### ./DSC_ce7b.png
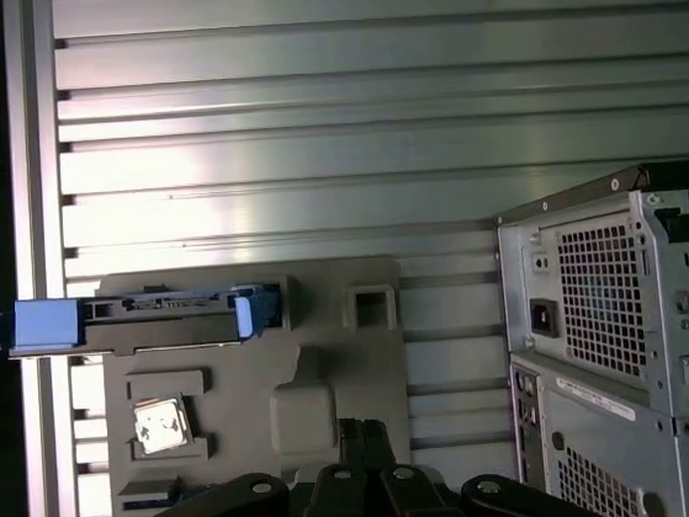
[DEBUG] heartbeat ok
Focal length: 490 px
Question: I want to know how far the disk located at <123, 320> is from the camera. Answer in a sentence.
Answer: The camera sees the disk located at <123, 320> at a depth of 204 millimetres.

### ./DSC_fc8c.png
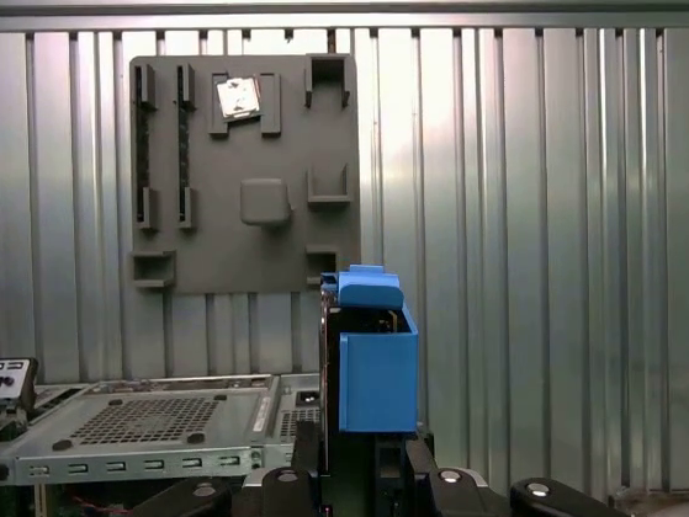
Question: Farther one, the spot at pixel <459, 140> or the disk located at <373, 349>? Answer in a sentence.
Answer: Of the pair the spot at pixel <459, 140> and the disk located at <373, 349>, the one farther out is the spot at pixel <459, 140>.

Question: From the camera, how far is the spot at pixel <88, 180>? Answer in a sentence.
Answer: The spot at pixel <88, 180> sits 443 millimetres from the camera.

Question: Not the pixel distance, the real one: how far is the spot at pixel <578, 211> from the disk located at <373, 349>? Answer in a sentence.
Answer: The spot at pixel <578, 211> and the disk located at <373, 349> are 423 millimetres apart.

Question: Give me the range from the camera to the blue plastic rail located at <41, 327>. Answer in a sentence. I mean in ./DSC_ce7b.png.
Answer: The blue plastic rail located at <41, 327> appears at a camera distance of 197 millimetres.

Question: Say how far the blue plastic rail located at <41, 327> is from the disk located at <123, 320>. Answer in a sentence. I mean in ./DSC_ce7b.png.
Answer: The actual distance between the blue plastic rail located at <41, 327> and the disk located at <123, 320> is close to 32 millimetres.

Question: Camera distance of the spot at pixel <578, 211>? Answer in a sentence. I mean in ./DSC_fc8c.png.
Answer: The spot at pixel <578, 211> lies at roughly 475 millimetres from the camera.

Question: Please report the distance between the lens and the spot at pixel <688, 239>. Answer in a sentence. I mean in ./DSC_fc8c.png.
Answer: The depth of the spot at pixel <688, 239> is 484 millimetres.

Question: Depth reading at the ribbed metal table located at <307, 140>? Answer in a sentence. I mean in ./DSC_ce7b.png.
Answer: The ribbed metal table located at <307, 140> sits 366 millimetres from the camera.

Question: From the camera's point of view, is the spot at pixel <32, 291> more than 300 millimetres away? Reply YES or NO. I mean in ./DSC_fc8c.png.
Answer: YES

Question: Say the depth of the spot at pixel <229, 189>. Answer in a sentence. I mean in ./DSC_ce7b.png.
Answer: The spot at pixel <229, 189> sits 362 millimetres from the camera.

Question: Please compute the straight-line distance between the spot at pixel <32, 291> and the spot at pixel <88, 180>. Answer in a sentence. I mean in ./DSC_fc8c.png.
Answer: The estimated distance from the spot at pixel <88, 180> to the spot at pixel <32, 291> is 115 millimetres.

